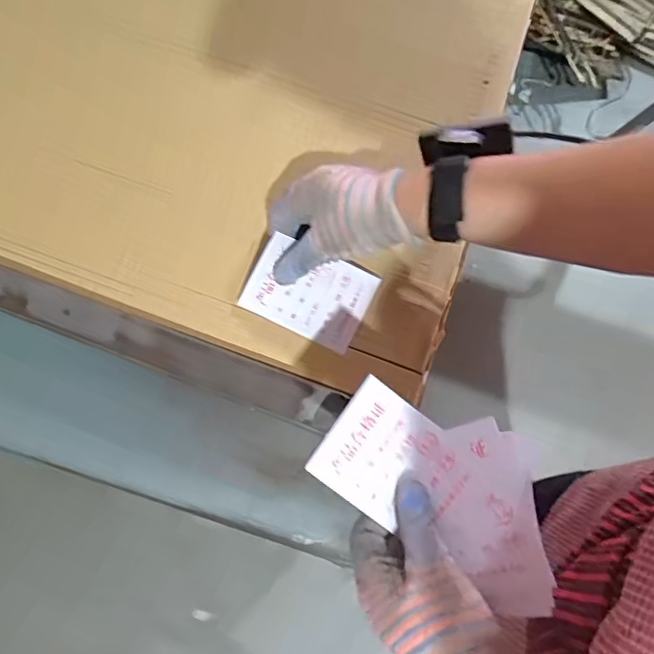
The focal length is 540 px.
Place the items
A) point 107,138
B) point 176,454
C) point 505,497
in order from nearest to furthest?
point 505,497 < point 176,454 < point 107,138

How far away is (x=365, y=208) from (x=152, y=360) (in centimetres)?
22.7

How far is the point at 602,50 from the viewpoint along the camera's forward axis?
1.39m

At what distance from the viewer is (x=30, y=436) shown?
531mm

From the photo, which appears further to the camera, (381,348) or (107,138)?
(107,138)

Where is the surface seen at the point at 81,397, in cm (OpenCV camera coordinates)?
(-24.9, 7.1, 54.9)

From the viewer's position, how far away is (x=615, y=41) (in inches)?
55.26

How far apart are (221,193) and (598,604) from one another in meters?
0.56

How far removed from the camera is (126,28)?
564mm

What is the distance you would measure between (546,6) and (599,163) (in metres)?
1.33

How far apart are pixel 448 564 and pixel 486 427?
91 millimetres

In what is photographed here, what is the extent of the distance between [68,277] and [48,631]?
1522 mm

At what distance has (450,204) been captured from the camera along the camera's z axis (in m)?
0.37

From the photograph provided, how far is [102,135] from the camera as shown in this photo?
2.094ft

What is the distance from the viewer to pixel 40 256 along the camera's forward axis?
0.50 m

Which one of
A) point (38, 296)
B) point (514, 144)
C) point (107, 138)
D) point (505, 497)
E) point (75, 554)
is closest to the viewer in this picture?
point (505, 497)

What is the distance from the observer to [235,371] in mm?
466

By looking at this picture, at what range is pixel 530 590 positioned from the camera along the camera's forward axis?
1.111ft

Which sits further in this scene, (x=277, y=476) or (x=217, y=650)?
(x=217, y=650)

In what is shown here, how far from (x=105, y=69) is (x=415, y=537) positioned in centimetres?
57.4

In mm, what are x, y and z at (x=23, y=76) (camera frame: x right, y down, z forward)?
(-342, -283, 609)

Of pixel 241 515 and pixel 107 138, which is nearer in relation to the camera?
pixel 241 515

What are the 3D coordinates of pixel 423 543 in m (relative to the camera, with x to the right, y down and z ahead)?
(0.061, 0.137, 0.341)
